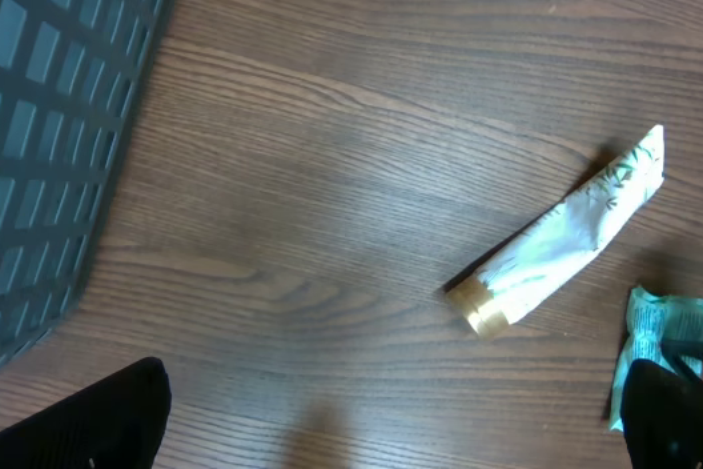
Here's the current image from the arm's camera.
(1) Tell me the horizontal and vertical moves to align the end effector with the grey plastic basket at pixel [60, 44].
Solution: 0.164 metres left, then 0.062 metres up
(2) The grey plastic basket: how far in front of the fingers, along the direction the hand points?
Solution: about 0.162 metres
